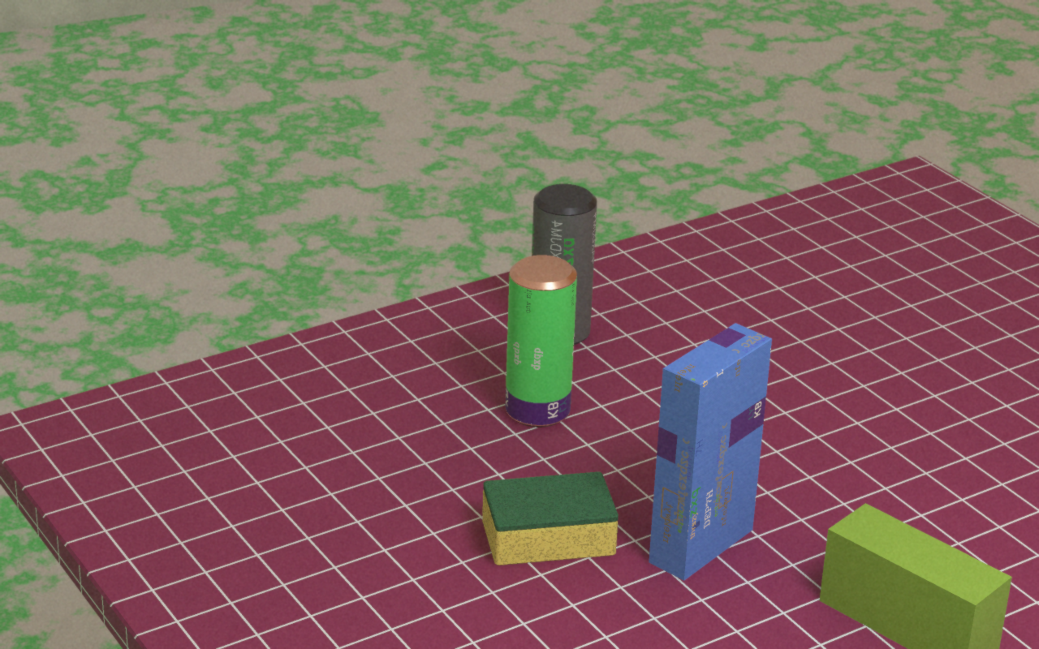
**What is the depth value of the block near (911, 585)?
[A] 10.2 feet
[B] 5.0 feet
[C] 42.9 feet
[D] 20.9 feet**
[B] 5.0 feet

**Tell me which of the can near (541, 340) and the point at (847, 245) is more distant from the lens.
[A] the can near (541, 340)
[B] the point at (847, 245)**
[B] the point at (847, 245)

**If you measured from the camera, would the point at (258, 133) or the box near (709, 449) be closer?
[A] the point at (258, 133)
[B] the box near (709, 449)**
[B] the box near (709, 449)

**Estimate how far the sponge near (549, 517) lies from the block near (911, 585) in the physical scene.
[A] 0.9 feet
[B] 0.5 feet
[C] 1.6 feet
[D] 2.9 feet**
[A] 0.9 feet

